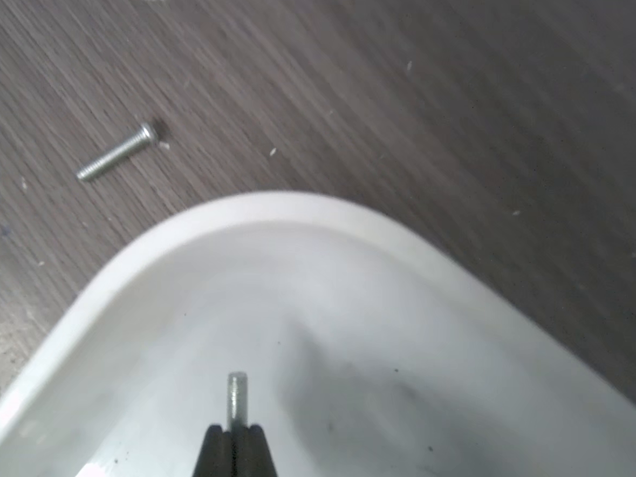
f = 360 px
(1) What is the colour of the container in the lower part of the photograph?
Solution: The container is white.
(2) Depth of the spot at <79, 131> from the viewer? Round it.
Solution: 12 centimeters
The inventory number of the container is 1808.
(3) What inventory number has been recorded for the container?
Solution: Inventory number 1808.
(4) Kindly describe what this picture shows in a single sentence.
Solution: A dark gripper holds a small metal rod-like piece over a white container, while a metal screw lies beside the container on a dark wood-grain surface.
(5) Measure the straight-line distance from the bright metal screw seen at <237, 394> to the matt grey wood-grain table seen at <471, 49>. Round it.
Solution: 14 centimeters
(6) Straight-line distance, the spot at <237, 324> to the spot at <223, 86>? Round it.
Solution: 8 centimeters
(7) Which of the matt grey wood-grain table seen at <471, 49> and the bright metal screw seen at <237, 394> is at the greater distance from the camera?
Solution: The matt grey wood-grain table
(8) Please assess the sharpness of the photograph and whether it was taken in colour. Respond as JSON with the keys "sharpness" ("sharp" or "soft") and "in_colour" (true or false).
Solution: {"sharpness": "soft", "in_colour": true}
